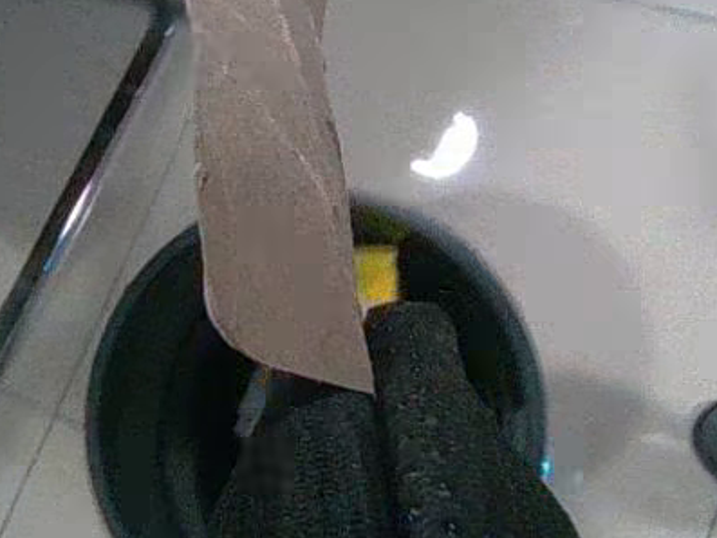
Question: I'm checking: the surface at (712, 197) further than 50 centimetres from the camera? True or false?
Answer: True

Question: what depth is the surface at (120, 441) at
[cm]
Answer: 43.6 centimetres

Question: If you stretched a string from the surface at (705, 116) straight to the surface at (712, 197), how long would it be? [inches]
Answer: 3.0 inches

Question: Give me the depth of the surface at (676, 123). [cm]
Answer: 68.3 centimetres

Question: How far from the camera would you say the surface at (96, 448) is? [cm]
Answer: 41.5 centimetres

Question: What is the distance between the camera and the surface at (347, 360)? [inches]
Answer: 2.9 inches

